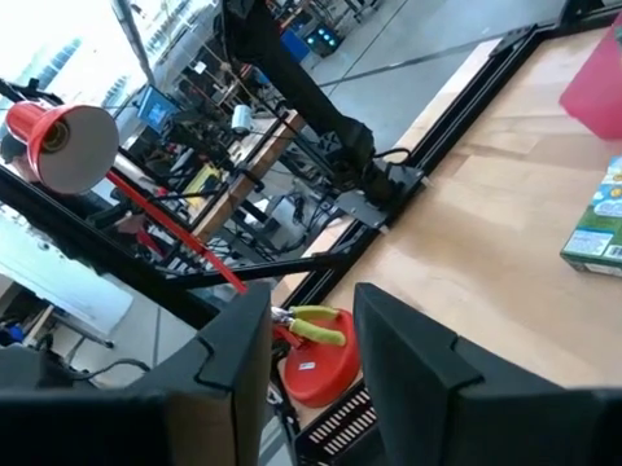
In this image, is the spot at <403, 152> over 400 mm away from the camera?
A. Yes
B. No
A
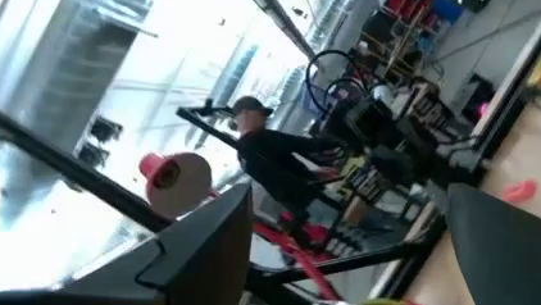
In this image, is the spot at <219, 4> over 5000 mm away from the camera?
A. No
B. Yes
A
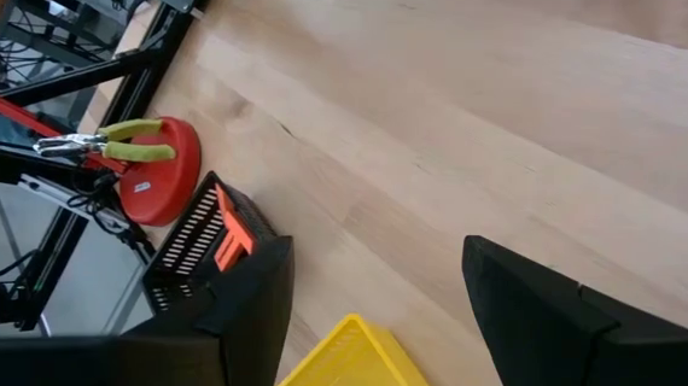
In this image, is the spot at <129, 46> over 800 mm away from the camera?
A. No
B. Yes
A
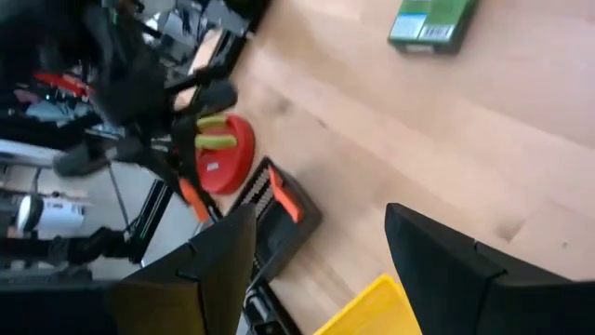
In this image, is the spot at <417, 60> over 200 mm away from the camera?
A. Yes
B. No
A
